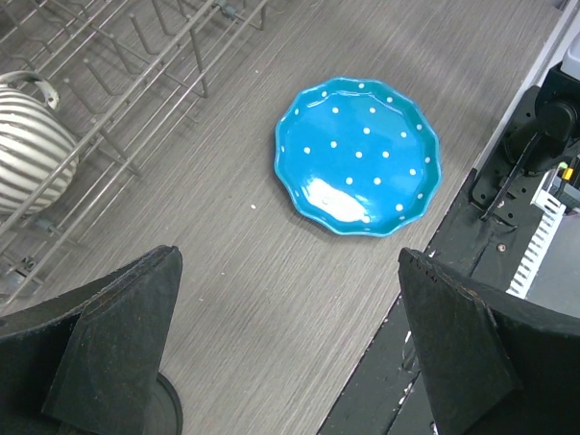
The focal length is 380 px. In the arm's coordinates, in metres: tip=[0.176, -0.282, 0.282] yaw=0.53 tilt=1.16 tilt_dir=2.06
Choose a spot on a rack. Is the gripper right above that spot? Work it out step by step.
Rack: pixel (131, 47)
Where the gripper would land: (264, 293)
Gap right in the picture ~ -0.167 m
Gap up in the picture ~ 0.286 m
Picture right, in the arm's axes = (cos(yaw), sin(yaw)) = (cos(0.53), sin(0.53)) = (0.863, 0.506)
Picture up, in the arm's axes = (-sin(yaw), cos(yaw)) = (-0.506, 0.863)
Move = gap right * picture right + gap up * picture up = -0.167 * (0.863, 0.506) + 0.286 * (-0.506, 0.863) = (-0.289, 0.162) m
Goal = tip + move = (0.176, -0.282) + (-0.289, 0.162) = (-0.113, -0.120) m
Length of the move = sqrt((-0.289)**2 + 0.162**2) = 0.331 m
Lined up (within 0.02 m)? 0.331 >= 0.02, so no
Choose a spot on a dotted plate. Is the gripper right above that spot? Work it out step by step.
Dotted plate: pixel (357, 147)
Where the gripper would land: (264, 293)
Gap right in the picture ~ 0.105 m
Gap up in the picture ~ 0.169 m
Picture right, in the arm's axes = (cos(yaw), sin(yaw)) = (cos(0.53), sin(0.53)) = (0.863, 0.506)
Picture up, in the arm's axes = (-sin(yaw), cos(yaw)) = (-0.506, 0.863)
Move = gap right * picture right + gap up * picture up = 0.105 * (0.863, 0.506) + 0.169 * (-0.506, 0.863) = (0.005, 0.199) m
Goal = tip + move = (0.176, -0.282) + (0.005, 0.199) = (0.181, -0.083) m
Length of the move = sqrt(0.005**2 + 0.199**2) = 0.199 m
Lined up (within 0.02 m)? 0.199 >= 0.02, so no
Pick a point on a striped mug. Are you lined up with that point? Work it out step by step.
Striped mug: pixel (31, 142)
Where the gripper would land: (264, 293)
Gap right in the picture ~ -0.184 m
Gap up in the picture ~ 0.103 m
Picture right, in the arm's axes = (cos(yaw), sin(yaw)) = (cos(0.53), sin(0.53)) = (0.863, 0.506)
Picture up, in the arm's axes = (-sin(yaw), cos(yaw)) = (-0.506, 0.863)
Move = gap right * picture right + gap up * picture up = -0.184 * (0.863, 0.506) + 0.103 * (-0.506, 0.863) = (-0.211, -0.004) m
Goal = tip + move = (0.176, -0.282) + (-0.211, -0.004) = (-0.035, -0.286) m
Length of the move = sqrt((-0.211)**2 + (-0.004)**2) = 0.211 m
Lined up (within 0.02 m)? 0.211 >= 0.02, so no
